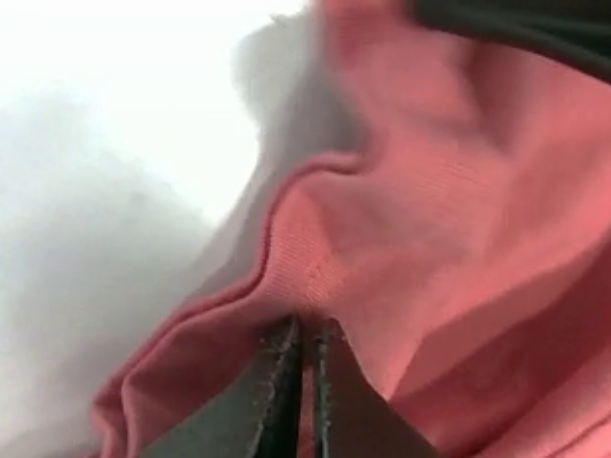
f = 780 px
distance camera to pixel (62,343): 13.1 cm
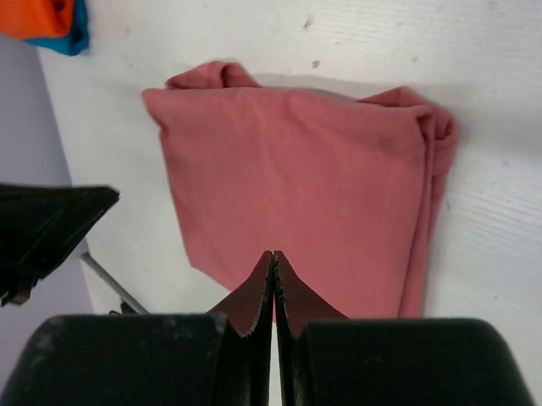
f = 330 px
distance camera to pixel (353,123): 21.1 cm
